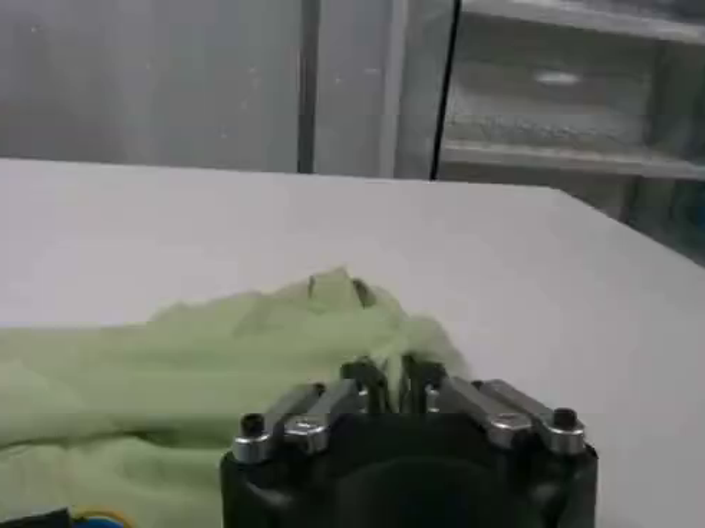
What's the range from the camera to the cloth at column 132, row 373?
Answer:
Looks like 23.0 centimeters.
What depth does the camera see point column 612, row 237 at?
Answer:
It's 49.4 centimeters away.
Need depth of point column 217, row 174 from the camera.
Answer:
Estimated at 59.0 centimeters.
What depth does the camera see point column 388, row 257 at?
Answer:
That's 39.9 centimeters.
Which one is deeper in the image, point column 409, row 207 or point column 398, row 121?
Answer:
Looks like point column 398, row 121.
